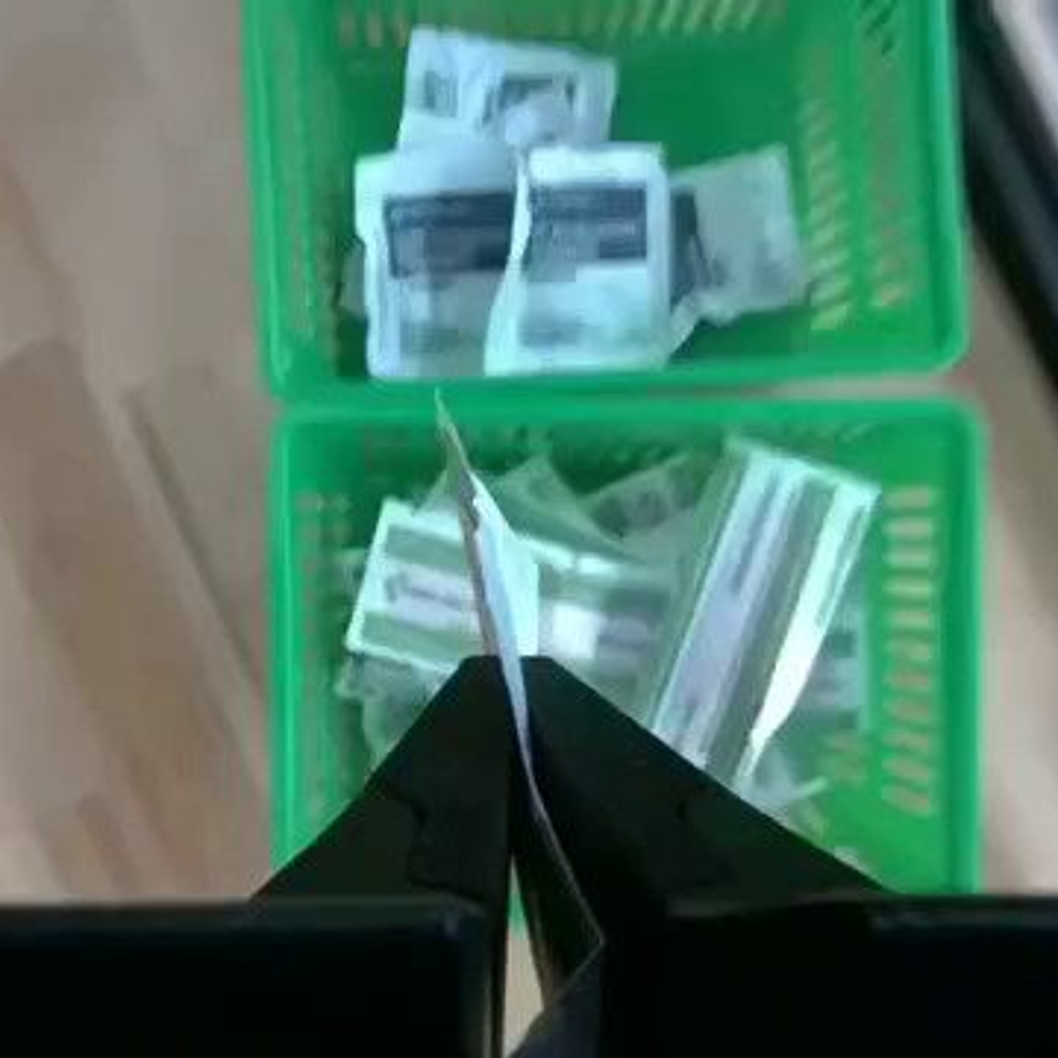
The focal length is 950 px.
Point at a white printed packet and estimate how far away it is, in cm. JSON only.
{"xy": [501, 89], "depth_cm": 24.6}
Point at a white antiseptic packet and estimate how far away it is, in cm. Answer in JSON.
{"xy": [433, 192], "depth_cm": 23.5}
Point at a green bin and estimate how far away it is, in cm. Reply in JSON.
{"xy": [812, 74], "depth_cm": 24.6}
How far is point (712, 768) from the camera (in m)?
0.206
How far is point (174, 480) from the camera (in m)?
0.260
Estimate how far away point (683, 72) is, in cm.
25.5
